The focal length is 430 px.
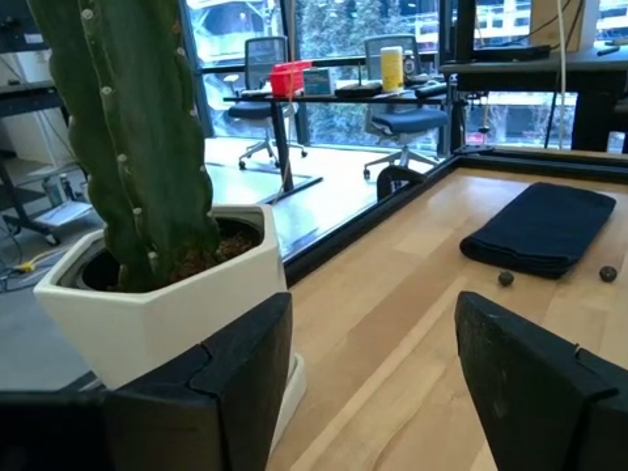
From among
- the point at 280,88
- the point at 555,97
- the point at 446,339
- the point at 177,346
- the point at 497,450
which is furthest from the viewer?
the point at 280,88

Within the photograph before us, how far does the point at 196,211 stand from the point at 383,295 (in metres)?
0.240

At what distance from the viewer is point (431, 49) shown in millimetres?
3034

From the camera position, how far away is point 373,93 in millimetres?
1940

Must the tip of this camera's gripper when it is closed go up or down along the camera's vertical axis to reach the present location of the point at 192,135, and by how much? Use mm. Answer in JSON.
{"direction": "up", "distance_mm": 75}

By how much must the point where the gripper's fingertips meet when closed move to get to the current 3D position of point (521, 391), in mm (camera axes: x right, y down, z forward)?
(20, 8, -36)

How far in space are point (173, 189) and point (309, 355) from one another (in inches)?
7.59

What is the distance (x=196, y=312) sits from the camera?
0.231m

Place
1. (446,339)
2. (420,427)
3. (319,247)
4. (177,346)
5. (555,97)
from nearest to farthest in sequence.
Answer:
(177,346) → (420,427) → (446,339) → (319,247) → (555,97)

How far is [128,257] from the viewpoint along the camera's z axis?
0.250 m

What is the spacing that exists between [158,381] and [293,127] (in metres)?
4.035

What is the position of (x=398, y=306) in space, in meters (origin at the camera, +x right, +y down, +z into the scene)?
(0.083, 0.070, 0.411)

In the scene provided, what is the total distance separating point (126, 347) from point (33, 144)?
447.6 cm

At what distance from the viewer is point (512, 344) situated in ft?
0.245

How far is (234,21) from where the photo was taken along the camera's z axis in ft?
12.694

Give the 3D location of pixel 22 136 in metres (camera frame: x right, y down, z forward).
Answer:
(-2.600, -0.885, 3.924)

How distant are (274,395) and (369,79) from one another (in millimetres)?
2535

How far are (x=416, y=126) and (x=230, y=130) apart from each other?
2119 millimetres

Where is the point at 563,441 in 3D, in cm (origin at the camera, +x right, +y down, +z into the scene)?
(3.7, 3.1, 6.1)

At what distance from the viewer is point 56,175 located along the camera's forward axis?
11.096 ft

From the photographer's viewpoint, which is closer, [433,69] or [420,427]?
[420,427]

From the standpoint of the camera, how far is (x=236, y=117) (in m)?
3.416

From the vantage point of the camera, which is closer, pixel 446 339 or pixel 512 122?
pixel 446 339

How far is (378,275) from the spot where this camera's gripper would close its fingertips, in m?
0.365

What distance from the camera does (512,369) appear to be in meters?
0.075

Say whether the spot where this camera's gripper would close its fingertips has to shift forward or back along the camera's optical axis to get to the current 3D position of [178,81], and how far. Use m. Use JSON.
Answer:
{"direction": "forward", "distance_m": 0.116}

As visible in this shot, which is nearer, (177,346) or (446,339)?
(177,346)
